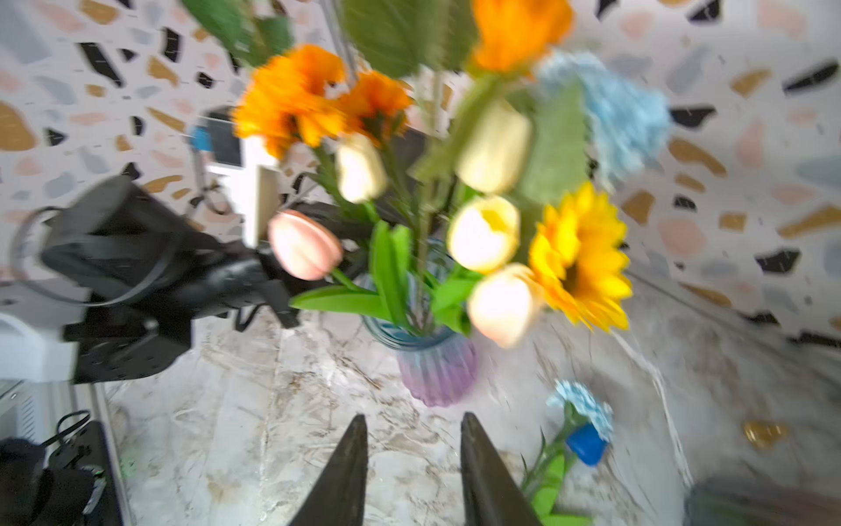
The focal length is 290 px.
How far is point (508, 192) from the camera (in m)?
0.16
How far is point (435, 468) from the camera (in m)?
0.36
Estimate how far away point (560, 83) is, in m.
0.14
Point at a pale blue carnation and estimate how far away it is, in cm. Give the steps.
Position in the image: (626, 110)
Endpoints: (576, 53), (645, 159)
Apparent size = sqrt((645 - 576)^2 + (159 - 53)^2) = 126 px
True size: about 5.6 cm
Depth = focal length * true size / apparent size = 290 * 5.6 / 126 = 12.9 cm
